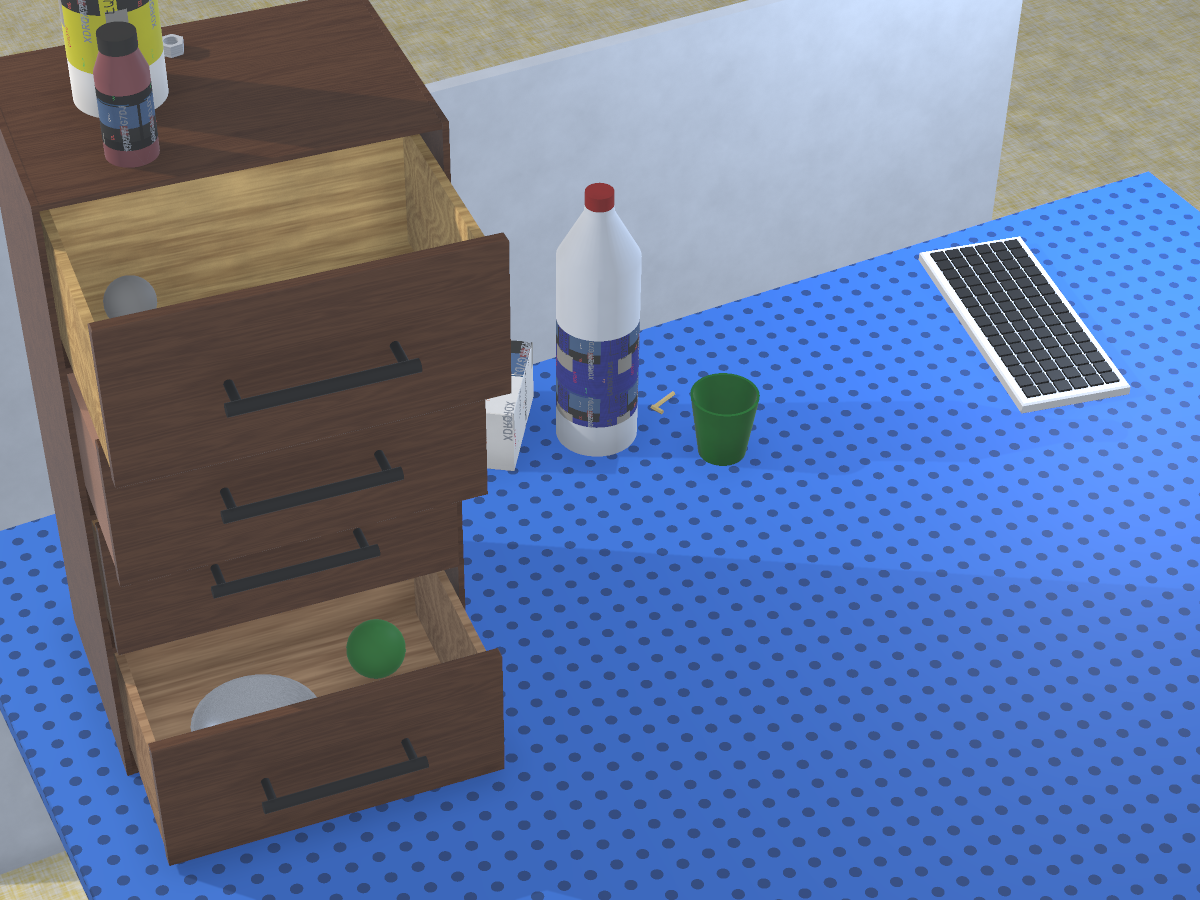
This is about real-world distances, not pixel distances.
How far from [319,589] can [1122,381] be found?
0.997 meters

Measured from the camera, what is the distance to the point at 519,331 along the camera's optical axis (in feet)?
10.062

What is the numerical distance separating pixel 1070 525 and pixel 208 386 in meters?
1.070

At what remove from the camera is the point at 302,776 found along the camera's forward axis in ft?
6.904

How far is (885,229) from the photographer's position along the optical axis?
3.284 m

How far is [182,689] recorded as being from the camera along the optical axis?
2.274m

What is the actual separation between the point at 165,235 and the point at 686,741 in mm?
694

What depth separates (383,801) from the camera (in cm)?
216.6

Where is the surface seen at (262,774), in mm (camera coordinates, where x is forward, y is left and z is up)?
(2083, 295, -283)

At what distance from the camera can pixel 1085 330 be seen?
8.921 feet

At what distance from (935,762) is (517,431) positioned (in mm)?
593

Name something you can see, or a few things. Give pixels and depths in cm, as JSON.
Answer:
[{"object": "keyboard", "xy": [1023, 325], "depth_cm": 272.0}, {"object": "bottle", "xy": [597, 330], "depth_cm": 245.1}]

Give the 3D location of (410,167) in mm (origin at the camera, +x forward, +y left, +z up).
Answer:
(1967, 156, 233)

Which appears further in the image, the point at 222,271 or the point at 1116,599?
the point at 1116,599

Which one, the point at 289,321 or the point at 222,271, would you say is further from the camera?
the point at 222,271

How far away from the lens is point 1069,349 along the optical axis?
268.6 centimetres

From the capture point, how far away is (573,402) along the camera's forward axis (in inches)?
99.28

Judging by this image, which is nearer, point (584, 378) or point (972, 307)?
point (584, 378)
